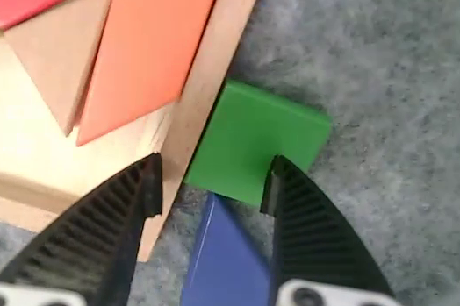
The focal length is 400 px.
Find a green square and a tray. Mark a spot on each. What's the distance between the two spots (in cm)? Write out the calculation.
Green square: pixel (260, 135), depth: about 11.8 cm
Tray: pixel (230, 61), depth: about 11.0 cm
Gap in the image plane: about 2.3 cm
Depth gap = 11.8 - 11.0 = 0.8 cm
Total distance = sqrt(gap in the image plane^2 + depth gap^2) = sqrt(2.3^2 + 0.8^2) = 2.4 cm
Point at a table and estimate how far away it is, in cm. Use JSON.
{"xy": [378, 26], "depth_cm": 11.6}
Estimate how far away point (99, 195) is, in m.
0.10
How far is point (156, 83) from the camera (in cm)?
11.3
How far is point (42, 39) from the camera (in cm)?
11.1
